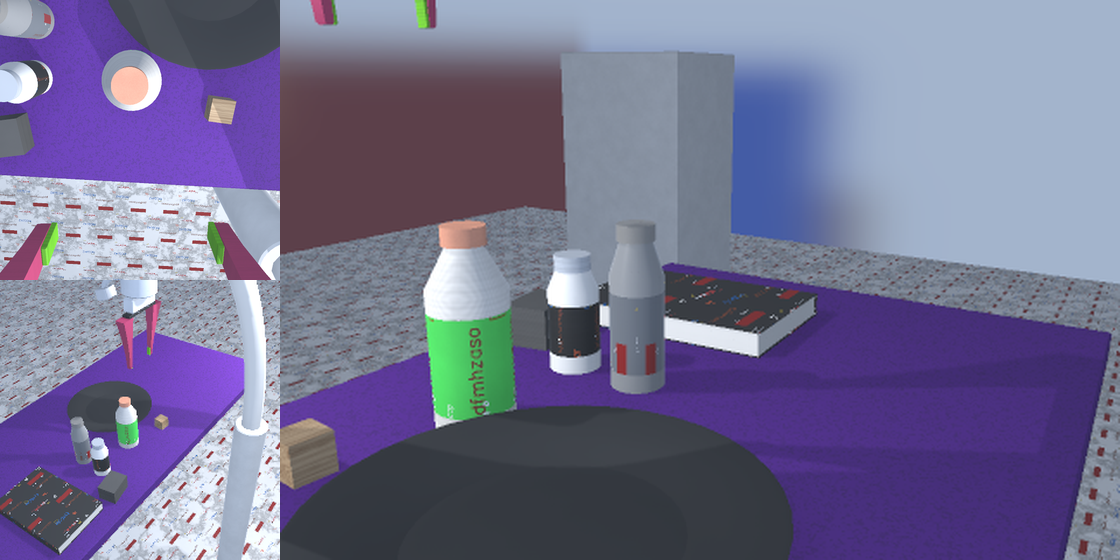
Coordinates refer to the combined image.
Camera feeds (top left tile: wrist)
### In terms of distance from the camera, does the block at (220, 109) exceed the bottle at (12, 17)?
yes

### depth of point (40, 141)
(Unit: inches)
about 16.3 in

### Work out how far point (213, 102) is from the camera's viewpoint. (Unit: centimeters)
about 36.9 cm

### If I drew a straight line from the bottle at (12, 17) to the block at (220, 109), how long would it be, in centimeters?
about 23.7 cm

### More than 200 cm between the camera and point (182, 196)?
no

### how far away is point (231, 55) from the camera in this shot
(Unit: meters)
about 0.366 m

